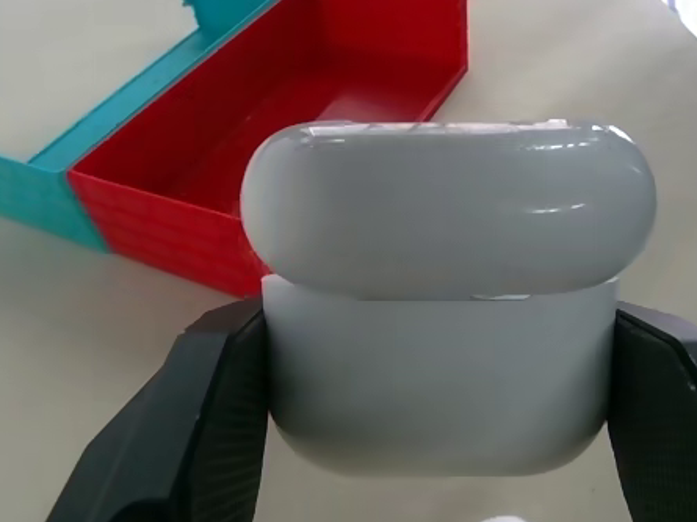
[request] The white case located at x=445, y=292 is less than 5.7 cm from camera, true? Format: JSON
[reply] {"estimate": false}
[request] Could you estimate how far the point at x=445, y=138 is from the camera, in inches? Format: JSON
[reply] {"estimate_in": 3.2}
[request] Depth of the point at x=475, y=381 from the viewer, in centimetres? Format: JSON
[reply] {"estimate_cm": 8.2}
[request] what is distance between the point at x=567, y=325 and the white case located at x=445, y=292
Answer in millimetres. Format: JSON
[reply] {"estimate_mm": 17}
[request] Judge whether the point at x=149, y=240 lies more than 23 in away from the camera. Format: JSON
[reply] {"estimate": false}
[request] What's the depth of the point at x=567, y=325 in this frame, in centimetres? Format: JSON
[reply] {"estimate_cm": 8.2}
